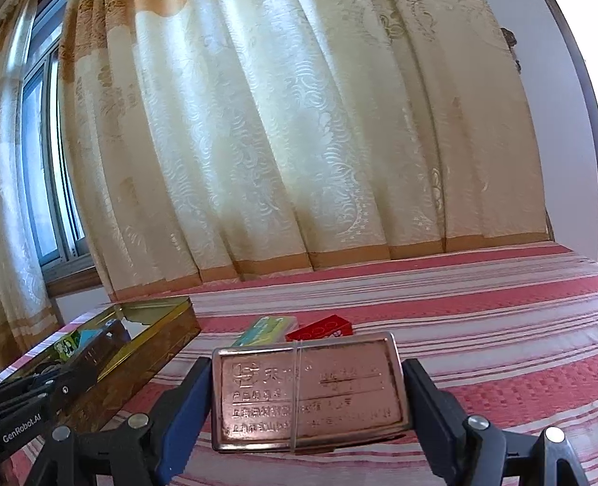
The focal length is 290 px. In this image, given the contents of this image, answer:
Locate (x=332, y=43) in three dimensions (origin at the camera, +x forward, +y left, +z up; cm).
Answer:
(46.1, -5.9, 38.7)

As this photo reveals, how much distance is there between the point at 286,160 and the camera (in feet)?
1.767

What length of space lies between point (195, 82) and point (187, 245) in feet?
1.210

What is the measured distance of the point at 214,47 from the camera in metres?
0.483

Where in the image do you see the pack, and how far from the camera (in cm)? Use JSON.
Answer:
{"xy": [268, 330], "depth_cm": 30.3}

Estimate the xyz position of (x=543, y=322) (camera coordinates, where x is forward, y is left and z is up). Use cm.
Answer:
(22.2, -26.0, -7.4)

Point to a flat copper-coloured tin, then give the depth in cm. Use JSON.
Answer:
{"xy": [308, 392], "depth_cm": 9.4}

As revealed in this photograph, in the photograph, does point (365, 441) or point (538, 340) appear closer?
point (365, 441)

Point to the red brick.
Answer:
(322, 333)

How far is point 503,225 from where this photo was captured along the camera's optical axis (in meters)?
0.477

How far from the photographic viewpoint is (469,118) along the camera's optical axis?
42.8cm

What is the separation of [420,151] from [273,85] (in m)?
0.295

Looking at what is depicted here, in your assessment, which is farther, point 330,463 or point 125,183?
point 125,183

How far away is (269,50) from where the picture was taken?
1.558ft

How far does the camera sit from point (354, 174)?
1.655ft

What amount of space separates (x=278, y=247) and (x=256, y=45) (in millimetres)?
419

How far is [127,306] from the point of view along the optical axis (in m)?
0.455

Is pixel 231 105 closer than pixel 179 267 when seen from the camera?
Yes

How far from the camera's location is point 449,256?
1.593 feet

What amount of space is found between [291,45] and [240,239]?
15.79 inches
